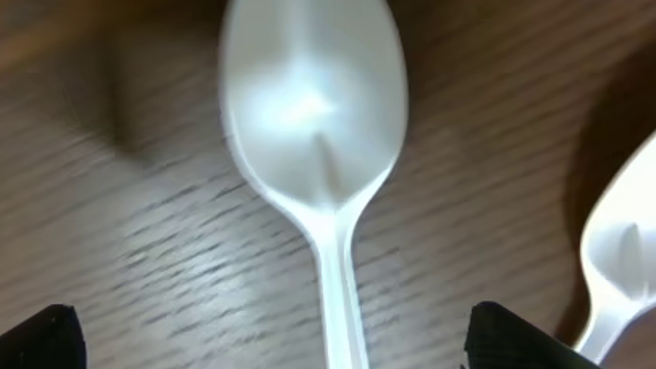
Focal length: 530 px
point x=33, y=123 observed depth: 0.114 m.
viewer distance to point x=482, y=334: 0.095 m.
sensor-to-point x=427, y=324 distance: 0.145 m.
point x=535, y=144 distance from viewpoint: 0.128 m.
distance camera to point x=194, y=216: 0.127 m.
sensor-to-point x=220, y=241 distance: 0.130 m.
